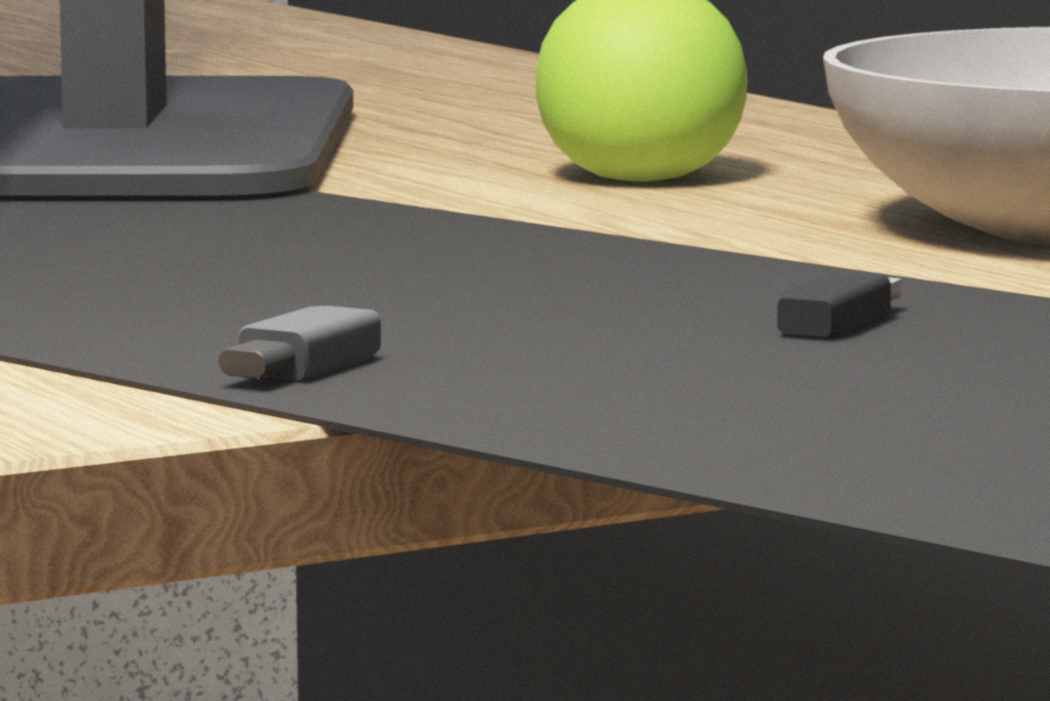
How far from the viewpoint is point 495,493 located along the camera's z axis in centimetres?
84.0

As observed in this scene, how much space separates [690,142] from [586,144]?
0.03m

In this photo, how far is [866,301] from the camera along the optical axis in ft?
3.00

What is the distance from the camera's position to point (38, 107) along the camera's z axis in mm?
1244

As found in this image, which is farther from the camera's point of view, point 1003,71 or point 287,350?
point 1003,71

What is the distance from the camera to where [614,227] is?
1.08 metres

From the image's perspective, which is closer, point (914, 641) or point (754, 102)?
point (754, 102)

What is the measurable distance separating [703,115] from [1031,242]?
13.0 centimetres

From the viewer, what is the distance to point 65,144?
1.16 meters

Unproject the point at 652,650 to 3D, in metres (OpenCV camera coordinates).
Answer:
(0.057, 0.135, 1.806)

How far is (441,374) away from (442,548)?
3.657 ft

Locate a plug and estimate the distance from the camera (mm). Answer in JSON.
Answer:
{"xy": [303, 344], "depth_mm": 854}

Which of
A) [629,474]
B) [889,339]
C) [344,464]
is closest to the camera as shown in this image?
[629,474]

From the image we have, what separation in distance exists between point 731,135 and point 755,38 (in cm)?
53.3

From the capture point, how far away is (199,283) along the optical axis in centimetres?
98.2

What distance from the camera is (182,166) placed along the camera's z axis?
3.659ft

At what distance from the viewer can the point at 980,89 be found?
3.272ft

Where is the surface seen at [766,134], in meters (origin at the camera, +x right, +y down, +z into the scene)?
(0.076, -0.068, 1.264)
